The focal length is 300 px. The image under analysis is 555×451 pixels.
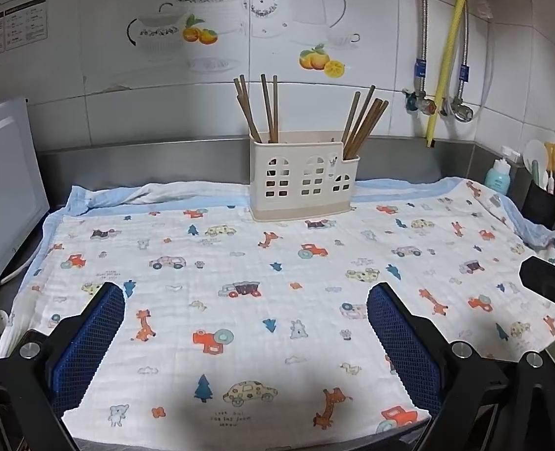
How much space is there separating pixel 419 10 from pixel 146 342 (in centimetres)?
80.7

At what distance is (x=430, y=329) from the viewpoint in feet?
0.273

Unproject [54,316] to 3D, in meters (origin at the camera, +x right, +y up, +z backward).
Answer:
(-0.279, -0.125, -0.298)

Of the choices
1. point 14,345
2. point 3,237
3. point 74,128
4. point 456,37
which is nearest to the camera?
point 14,345

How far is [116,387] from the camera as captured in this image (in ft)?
0.796

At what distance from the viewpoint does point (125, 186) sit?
1.829 ft

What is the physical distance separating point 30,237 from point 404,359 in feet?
1.970

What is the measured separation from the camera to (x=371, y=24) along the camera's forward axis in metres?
0.513

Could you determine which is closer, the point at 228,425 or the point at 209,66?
the point at 228,425

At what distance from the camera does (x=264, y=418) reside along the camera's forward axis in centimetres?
24.1

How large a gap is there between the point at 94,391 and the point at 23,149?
1.399 feet

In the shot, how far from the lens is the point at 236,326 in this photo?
335mm

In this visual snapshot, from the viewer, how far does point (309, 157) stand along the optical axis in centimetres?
48.1

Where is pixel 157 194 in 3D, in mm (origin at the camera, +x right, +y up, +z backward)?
(-230, 58, -550)

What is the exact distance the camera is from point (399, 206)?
60.5cm

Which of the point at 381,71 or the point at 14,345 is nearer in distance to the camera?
the point at 14,345

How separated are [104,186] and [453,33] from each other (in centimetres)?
83.1

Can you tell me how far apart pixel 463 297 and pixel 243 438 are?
1.151 feet

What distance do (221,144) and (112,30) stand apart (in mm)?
316

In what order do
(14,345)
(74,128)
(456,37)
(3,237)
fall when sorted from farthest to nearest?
(456,37) > (74,128) > (3,237) > (14,345)

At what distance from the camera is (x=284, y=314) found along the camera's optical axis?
35.8cm

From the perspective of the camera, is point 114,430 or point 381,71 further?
point 381,71

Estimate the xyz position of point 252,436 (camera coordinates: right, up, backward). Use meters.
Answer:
(-0.017, -0.192, -0.225)
